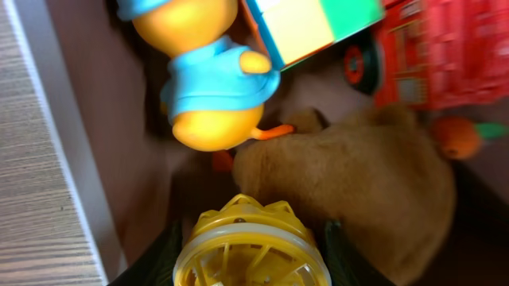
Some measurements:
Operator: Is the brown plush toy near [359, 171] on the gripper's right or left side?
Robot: right
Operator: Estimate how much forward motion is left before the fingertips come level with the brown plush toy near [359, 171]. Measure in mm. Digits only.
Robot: 22
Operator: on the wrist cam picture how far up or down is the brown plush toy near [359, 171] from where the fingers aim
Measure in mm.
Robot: 14 up
